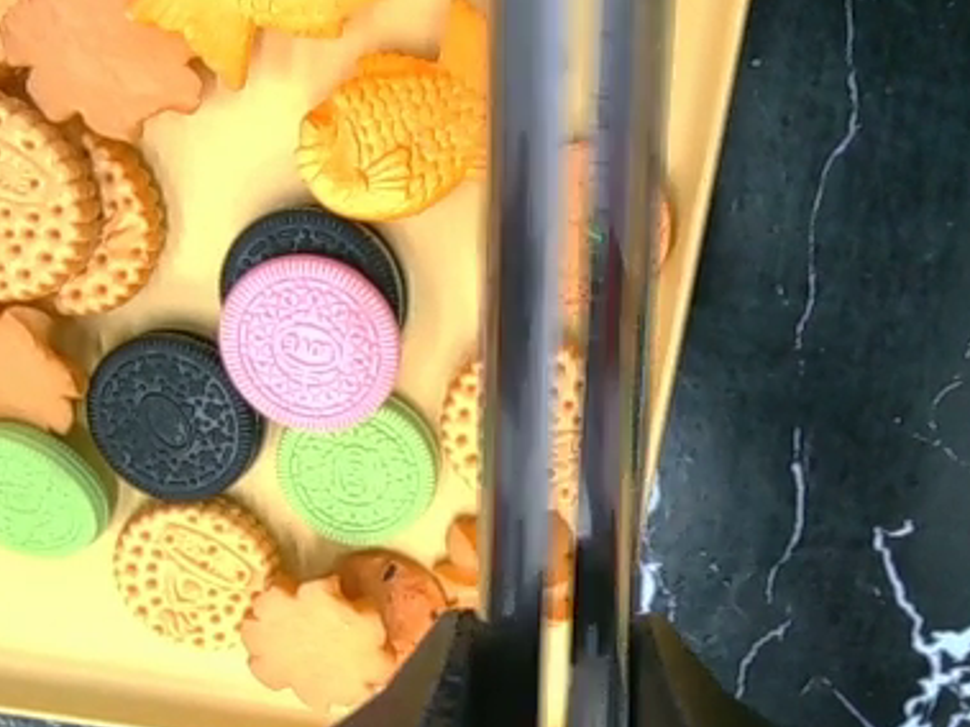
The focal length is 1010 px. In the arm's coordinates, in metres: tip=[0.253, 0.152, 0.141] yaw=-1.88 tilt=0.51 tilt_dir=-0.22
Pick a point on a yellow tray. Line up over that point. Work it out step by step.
Yellow tray: at (3, 631)
Going straight down, the gripper lands at: (556, 630)
Error right in the picture ~ -0.178 m
Error up in the picture ~ -0.073 m
Picture right, in the arm's axes = (cos(yaw), sin(yaw)) = (cos(-1.88), sin(-1.88)) = (-0.304, -0.953)
Picture up, in the arm's axes = (-sin(yaw), cos(yaw)) = (0.953, -0.304)
Move = error right * picture right + error up * picture up = -0.178 * (-0.304, -0.953) + (-0.073) * (0.953, -0.304) = (-0.015, 0.192) m
New position = tip + move = (0.253, 0.152) + (-0.015, 0.192) = (0.238, 0.344) m
Length of the move = sqrt((-0.015)**2 + 0.192**2) = 0.193 m
Lined up before the move (within 0.02 m)? 0.193 >= 0.02, so no
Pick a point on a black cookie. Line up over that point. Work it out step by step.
Black cookie: at (175, 426)
Going straight down, the gripper lands at: (556, 630)
Error right in the picture ~ -0.107 m
Error up in the picture ~ -0.003 m
Picture right, in the arm's axes = (cos(yaw), sin(yaw)) = (cos(-1.88), sin(-1.88)) = (-0.304, -0.953)
Picture up, in the arm's axes = (-sin(yaw), cos(yaw)) = (0.953, -0.304)
Move = error right * picture right + error up * picture up = -0.107 * (-0.304, -0.953) + (-0.003) * (0.953, -0.304) = (0.030, 0.103) m
New position = tip + move = (0.253, 0.152) + (0.030, 0.103) = (0.283, 0.255) m
Length of the move = sqrt(0.030**2 + 0.103**2) = 0.107 m
Lined up before the move (within 0.02 m)? 0.107 >= 0.02, so no
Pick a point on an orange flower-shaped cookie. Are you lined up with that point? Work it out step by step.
Orange flower-shaped cookie: at (106, 67)
Going straight down, the gripper lands at: (556, 630)
Error right in the picture ~ -0.108 m
Error up in the picture ~ 0.084 m
Picture right, in the arm's axes = (cos(yaw), sin(yaw)) = (cos(-1.88), sin(-1.88)) = (-0.304, -0.953)
Picture up, in the arm's axes = (-sin(yaw), cos(yaw)) = (0.953, -0.304)
Move = error right * picture right + error up * picture up = -0.108 * (-0.304, -0.953) + 0.084 * (0.953, -0.304) = (0.113, 0.077) m
New position = tip + move = (0.253, 0.152) + (0.113, 0.077) = (0.366, 0.229) m
Length of the move = sqrt(0.113**2 + 0.077**2) = 0.137 m
Lined up (within 0.02 m)? 0.137 >= 0.02, so no
